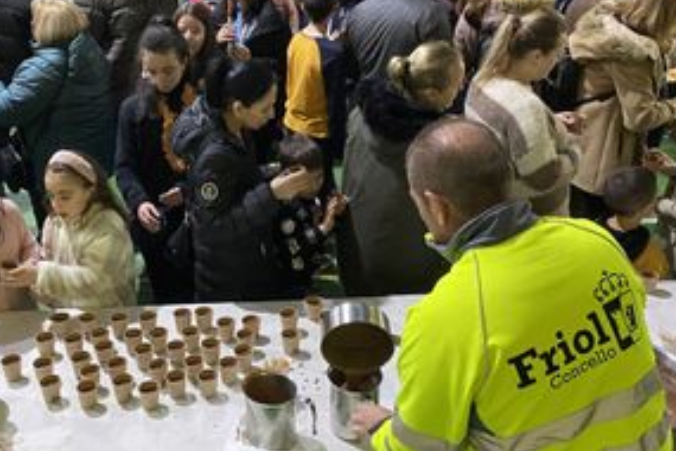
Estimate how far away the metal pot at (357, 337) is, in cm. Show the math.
Endpoints: (320, 340), (396, 341)
True size ≈ 20.2 cm
Size in pixels = √((396 - 320)² + (341 - 340)²) = 76 px
Focal length ≈ 830 px
Distance = focal length · true size / size in pixels = 830 · 20.2 / 76 = 220.6 cm
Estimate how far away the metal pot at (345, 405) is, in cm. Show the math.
Endpoints: (354, 376), (354, 442)
True size ≈ 16.4 cm
Size in pixels = 442 - 376 = 66 px
Distance = focal length · true size / size in pixels = 830 · 16.4 / 66 = 206.2 cm
